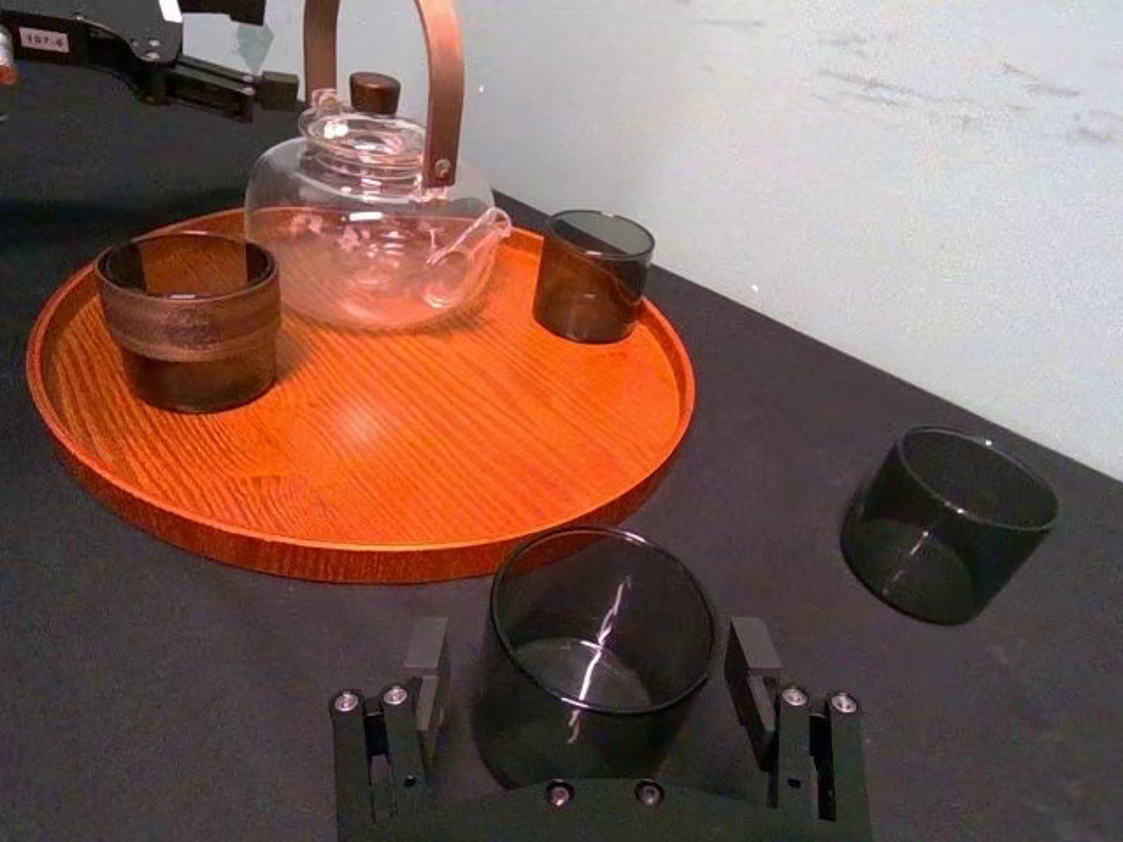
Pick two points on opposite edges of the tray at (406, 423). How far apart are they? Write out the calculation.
True span ≈ 28.6 cm
Edge pixels: (53, 439), (695, 388)
Span in pixels = √((695 - 53)² + (439 - 388)²) = 644 px
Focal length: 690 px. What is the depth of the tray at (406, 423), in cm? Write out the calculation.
Depth = focal length × true span / span in pixels = 690 × 28.6 / 644 = 30.6 cm
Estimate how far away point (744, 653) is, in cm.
16.6
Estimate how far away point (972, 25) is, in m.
0.378
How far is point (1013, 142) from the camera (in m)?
0.387
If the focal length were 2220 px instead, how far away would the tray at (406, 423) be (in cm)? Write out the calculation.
Depth = focal length × true span / span in pixels = 2220 × 28.6 / 644 = 98.6 cm
